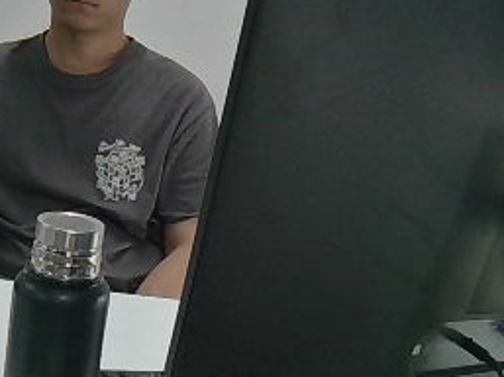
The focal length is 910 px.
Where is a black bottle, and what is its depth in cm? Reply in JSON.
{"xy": [57, 291], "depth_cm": 64.1}
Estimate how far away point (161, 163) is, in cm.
147.4
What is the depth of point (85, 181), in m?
1.46
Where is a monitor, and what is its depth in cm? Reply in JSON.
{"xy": [436, 101], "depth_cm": 51.3}
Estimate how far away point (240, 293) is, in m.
0.51
